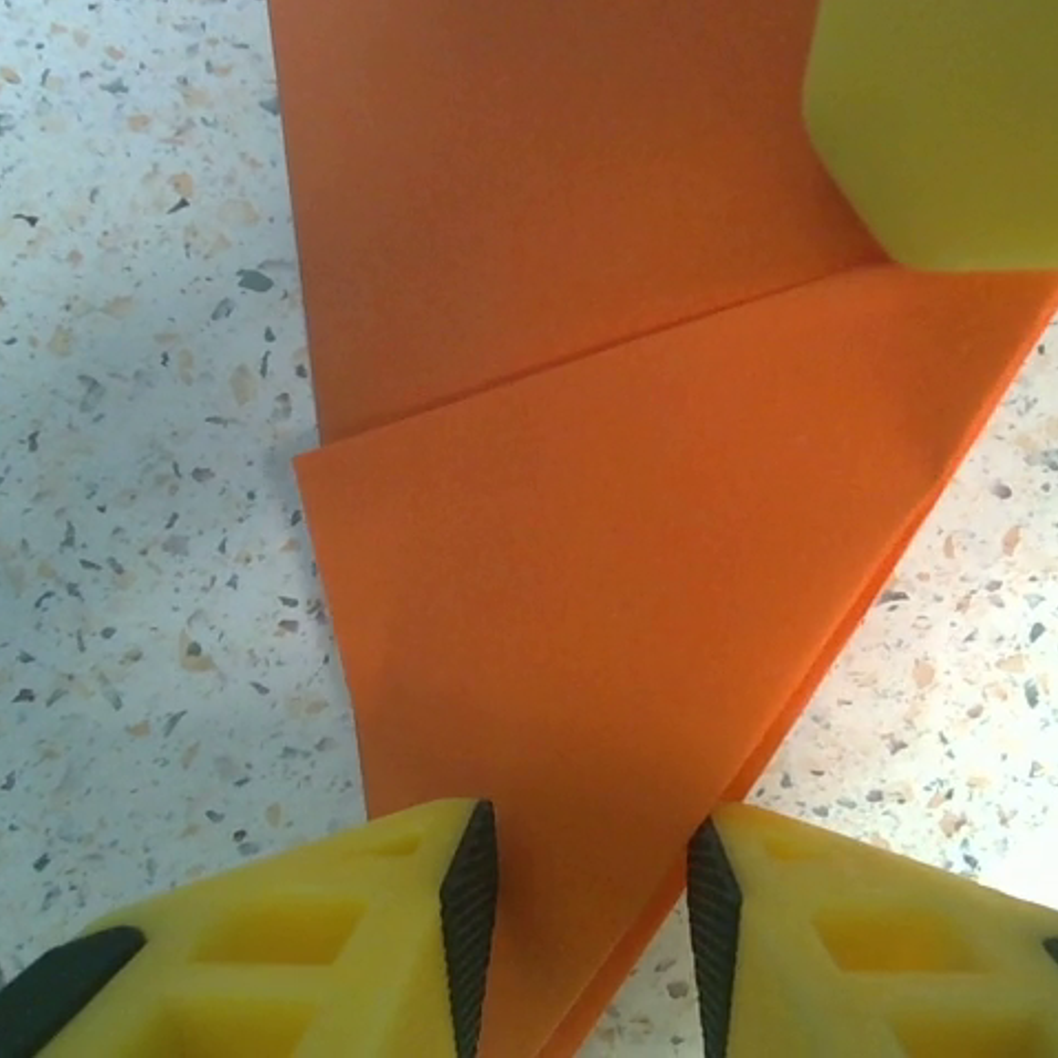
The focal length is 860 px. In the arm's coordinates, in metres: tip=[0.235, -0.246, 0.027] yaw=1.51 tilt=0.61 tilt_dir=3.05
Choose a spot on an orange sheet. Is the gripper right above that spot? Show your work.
Orange sheet: at (648, 416)
Going straight down, the gripper lands at: (590, 815)
Gap right in the picture ≈ 0.007 m
Gap up in the picture ≈ 0.052 m
Picture right, in the arm's axes = (cos(yaw), sin(yaw)) = (cos(1.51), sin(1.51)) = (0.061, 0.998)
Picture up, in the arm's axes = (-sin(yaw), cos(yaw)) = (-0.998, 0.061)
Move = gap right * picture right + gap up * picture up = 0.007 * (0.061, 0.998) + 0.052 * (-0.998, 0.061) = (-0.051, 0.010) m
Goal = tip + move = (0.235, -0.246) + (-0.051, 0.010) = (0.184, -0.236) m
Distance to move = sqrt((-0.051)^2 + 0.010^2) = 0.052 m
Lined up (within 0.02 m)? 0.052 >= 0.02, so no
